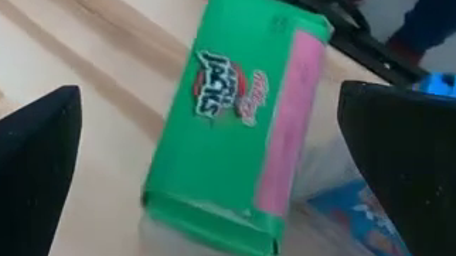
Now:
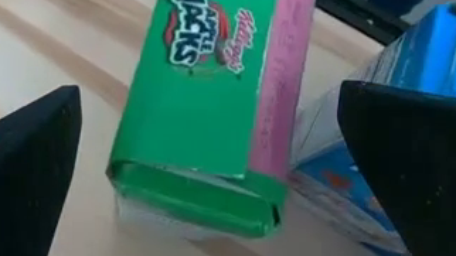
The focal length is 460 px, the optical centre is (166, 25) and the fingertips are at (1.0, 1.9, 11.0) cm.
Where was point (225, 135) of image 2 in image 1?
[238, 177]
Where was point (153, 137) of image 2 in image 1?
[180, 175]
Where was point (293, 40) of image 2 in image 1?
[300, 98]
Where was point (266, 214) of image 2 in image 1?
[268, 245]
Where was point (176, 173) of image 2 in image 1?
[195, 205]
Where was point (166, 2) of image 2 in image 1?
[195, 59]
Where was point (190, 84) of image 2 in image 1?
[211, 132]
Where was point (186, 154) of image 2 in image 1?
[205, 191]
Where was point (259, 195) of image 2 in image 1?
[263, 230]
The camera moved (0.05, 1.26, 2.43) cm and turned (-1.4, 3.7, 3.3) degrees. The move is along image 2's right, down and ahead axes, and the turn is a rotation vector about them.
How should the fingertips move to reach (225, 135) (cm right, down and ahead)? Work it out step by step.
Same point in image 1: (238, 177)
Lens distortion: small
Corrected for the turn = (238, 177) rotated by (1.4, -3.7, -3.3) degrees = (216, 160)
Parallax in y = 160 - 135 = 25 px
Pixels from centre = 160 - 25 = 135 px
Depth = (focal length * move down - pixels from centre * move ahead) / parallax = (460 * 1.26 - 135 * 2.43) / 25 = (579.6 - 328.05) / 25 = 251.55 / 25 = 10.1 cm
Right of the camera = (x - centre x) * depth / focal length = (225 - 166) * 10.1 / 460 = 1.3 cm
Down from the camera = (y - centre y) * depth / focal length = (135 - 25) * 10.1 / 460 = 2.4 cm
Offset = (right, down, depth) - fingertips = (1.3, 2.4, 10.1) - (1.0, 1.9, 11.0) = (0.3, 0.5, -0.9) cm
Would closing now pinch that exact spot? yes
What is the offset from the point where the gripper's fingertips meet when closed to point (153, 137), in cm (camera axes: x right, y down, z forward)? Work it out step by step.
Same point in image 1: (180, 175)
Lens distortion: small
Corrected for the turn = (180, 175) rotated by (1.4, -3.7, -3.3) degrees = (159, 162)
Parallax in y = 162 - 137 = 25 px
Pixels from centre = 162 - 25 = 137 px
Depth = (focal length * move down - pixels from centre * move ahead) / parallax = (460 * 1.26 - 137 * 2.43) / 25 = (579.6 - 332.91) / 25 = 246.69 / 25 = 9.9 cm
Right of the camera = (x - centre x) * depth / focal length = (153 - 166) * 9.9 / 460 = -0.3 cm
Down from the camera = (y - centre y) * depth / focal length = (137 - 25) * 9.9 / 460 = 2.4 cm
Offset = (right, down, depth) - fingertips = (-0.3, 2.4, 9.9) - (1.0, 1.9, 11.0) = (-1.3, 0.5, -1.1) cm
Would closing now pinch that exact spot? yes
